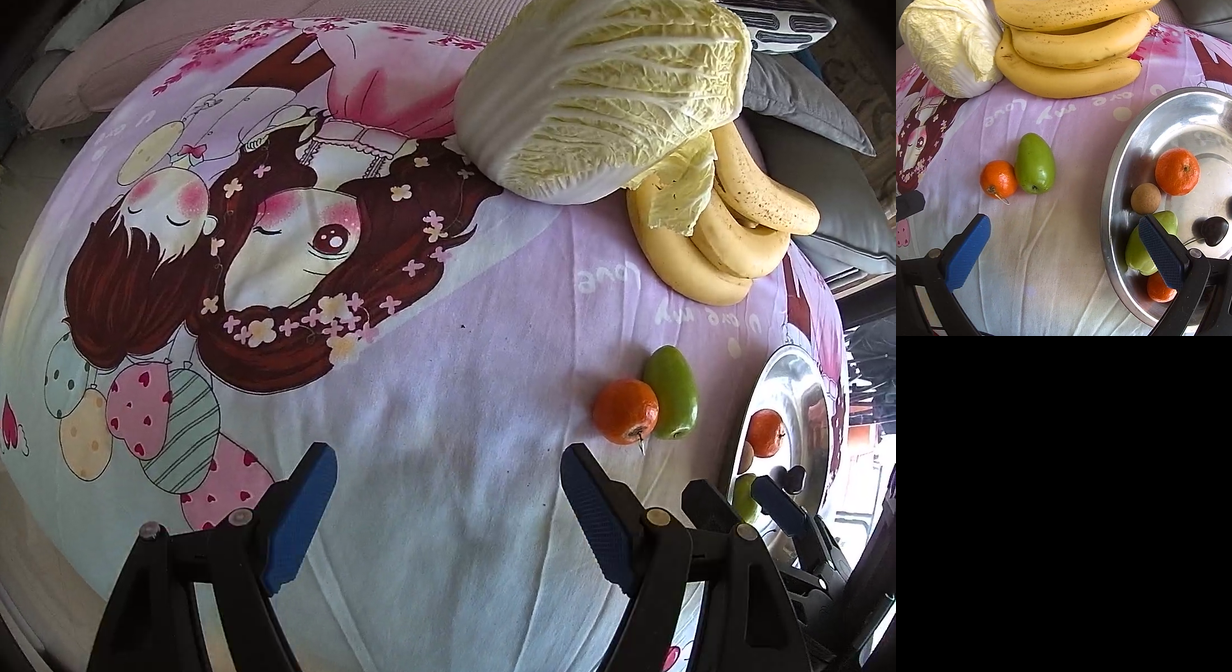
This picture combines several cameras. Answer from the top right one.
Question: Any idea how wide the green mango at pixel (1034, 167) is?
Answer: 1.4 inches

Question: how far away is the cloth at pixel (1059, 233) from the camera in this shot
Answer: 6.0 inches

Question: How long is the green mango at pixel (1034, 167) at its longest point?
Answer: 2.2 inches

